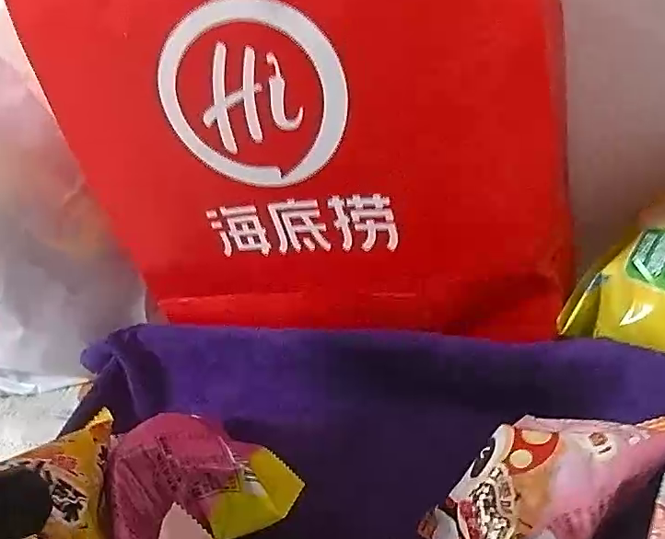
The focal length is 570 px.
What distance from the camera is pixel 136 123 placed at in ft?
0.803

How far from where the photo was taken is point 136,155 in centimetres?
25.8

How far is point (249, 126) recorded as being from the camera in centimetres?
22.7

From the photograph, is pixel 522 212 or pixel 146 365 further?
pixel 146 365

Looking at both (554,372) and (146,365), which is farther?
(146,365)

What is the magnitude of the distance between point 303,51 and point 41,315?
0.230m

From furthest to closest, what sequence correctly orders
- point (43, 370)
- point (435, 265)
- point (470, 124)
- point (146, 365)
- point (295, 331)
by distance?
point (43, 370) → point (146, 365) → point (295, 331) → point (435, 265) → point (470, 124)

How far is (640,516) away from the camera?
0.511 ft

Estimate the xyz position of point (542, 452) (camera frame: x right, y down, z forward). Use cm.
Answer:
(6.4, 5.5, 15.8)

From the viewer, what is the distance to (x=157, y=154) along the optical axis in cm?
25.4

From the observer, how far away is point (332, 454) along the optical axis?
25.1 cm

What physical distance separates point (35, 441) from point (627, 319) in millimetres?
367

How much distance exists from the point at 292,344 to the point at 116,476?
11.2 cm

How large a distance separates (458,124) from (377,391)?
0.424 ft

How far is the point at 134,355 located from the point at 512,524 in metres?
0.243

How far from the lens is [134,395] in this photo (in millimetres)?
311

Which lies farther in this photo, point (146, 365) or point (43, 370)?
point (43, 370)

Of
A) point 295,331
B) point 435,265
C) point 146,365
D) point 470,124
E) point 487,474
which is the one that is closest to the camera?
point 487,474

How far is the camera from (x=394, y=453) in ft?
0.786

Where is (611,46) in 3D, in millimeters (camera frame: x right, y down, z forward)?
(130, -123, 252)

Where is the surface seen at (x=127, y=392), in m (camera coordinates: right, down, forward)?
(-0.121, 0.063, 0.312)

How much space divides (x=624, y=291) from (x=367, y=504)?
0.147m

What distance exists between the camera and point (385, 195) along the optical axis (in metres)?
0.226
